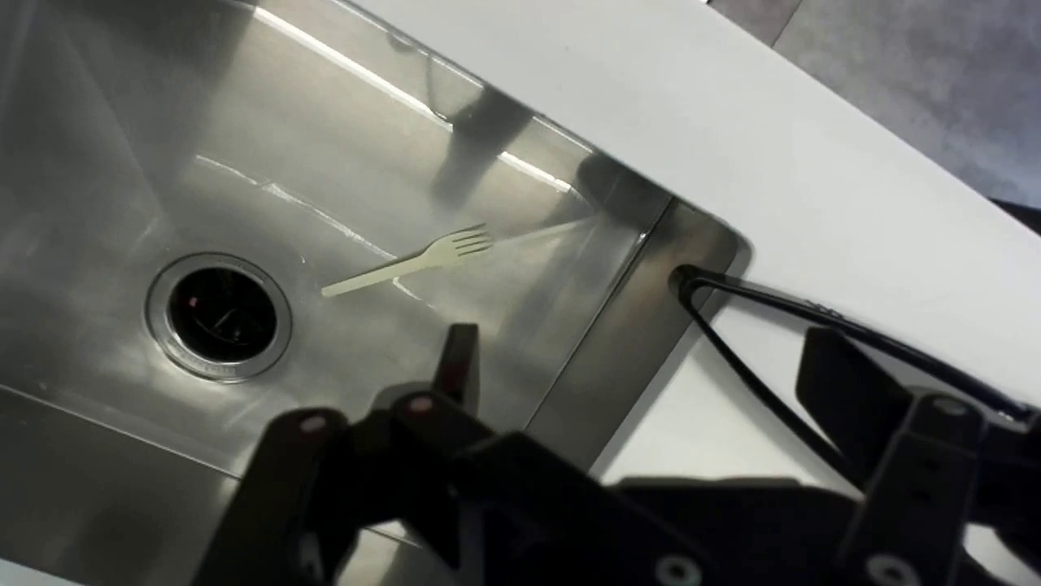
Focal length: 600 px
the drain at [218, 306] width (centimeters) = 11.9
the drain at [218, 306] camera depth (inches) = 20.3
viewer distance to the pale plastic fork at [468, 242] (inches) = 19.7
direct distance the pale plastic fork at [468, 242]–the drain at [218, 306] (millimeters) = 223
